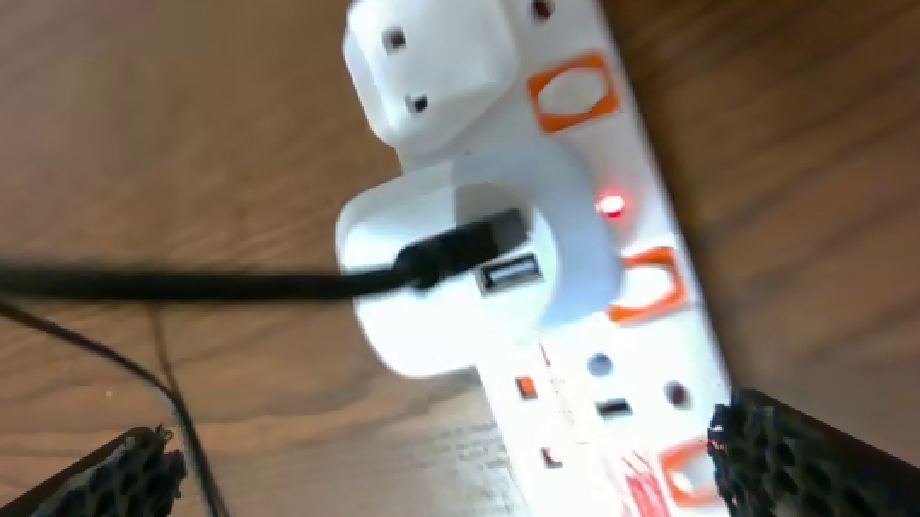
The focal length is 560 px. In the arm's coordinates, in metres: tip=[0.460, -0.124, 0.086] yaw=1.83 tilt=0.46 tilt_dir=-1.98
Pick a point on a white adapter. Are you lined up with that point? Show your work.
White adapter: pixel (430, 17)
Going straight down, the gripper lands at: (488, 371)
Gap right in the image ≈ -0.024 m
Gap up in the image ≈ 0.089 m
Image right, in the arm's axes = (cos(yaw), sin(yaw)) = (cos(1.83), sin(1.83)) = (-0.256, 0.967)
Image up, in the arm's axes = (-sin(yaw), cos(yaw)) = (-0.967, -0.256)
Move = gap right × image right + gap up × image up = -0.024 × (-0.256, 0.967) + 0.089 × (-0.967, -0.256) = (-0.080, -0.046) m
Target = tip + move = (0.460, -0.124) + (-0.080, -0.046) = (0.380, -0.170) m
Distance to move = √((-0.080)² + (-0.046)²) = 0.092 m
Lined up (within 0.02 m)? 0.092 ≥ 0.02, so no
